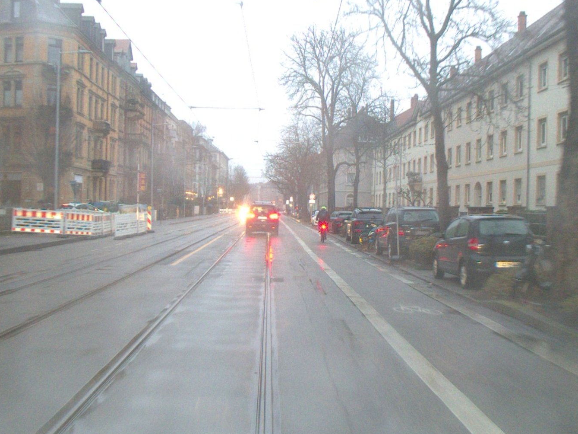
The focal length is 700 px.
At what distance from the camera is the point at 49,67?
57385mm

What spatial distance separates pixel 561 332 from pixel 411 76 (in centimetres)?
1178

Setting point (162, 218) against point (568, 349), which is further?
point (162, 218)

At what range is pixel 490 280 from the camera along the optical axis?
14.5 meters

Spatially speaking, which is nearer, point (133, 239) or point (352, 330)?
point (352, 330)

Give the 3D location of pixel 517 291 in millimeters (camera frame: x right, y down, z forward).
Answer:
(3940, 1225, 12091)

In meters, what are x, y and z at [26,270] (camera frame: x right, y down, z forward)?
(-11.24, 2.17, 29.77)

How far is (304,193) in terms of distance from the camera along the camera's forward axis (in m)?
75.4

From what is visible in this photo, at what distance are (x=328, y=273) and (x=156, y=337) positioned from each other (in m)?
9.36

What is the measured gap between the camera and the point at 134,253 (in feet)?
102

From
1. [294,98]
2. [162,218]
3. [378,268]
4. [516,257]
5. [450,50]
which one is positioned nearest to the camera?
[516,257]

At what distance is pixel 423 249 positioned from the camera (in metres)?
20.3

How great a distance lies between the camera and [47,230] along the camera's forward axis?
3012cm

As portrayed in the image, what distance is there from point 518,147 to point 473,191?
9.72 metres

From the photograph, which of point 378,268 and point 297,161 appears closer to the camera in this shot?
point 378,268

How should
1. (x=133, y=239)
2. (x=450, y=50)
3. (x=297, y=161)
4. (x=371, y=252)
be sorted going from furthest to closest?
1. (x=297, y=161)
2. (x=133, y=239)
3. (x=371, y=252)
4. (x=450, y=50)

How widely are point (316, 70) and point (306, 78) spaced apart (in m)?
2.58

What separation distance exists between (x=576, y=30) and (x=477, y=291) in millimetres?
6035

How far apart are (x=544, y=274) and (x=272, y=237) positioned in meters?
25.8

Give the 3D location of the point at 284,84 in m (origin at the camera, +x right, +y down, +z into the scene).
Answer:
(-0.32, -9.23, 50.99)

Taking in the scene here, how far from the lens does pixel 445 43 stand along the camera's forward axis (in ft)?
60.5

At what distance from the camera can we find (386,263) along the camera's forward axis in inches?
912

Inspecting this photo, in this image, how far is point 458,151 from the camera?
56.2 metres
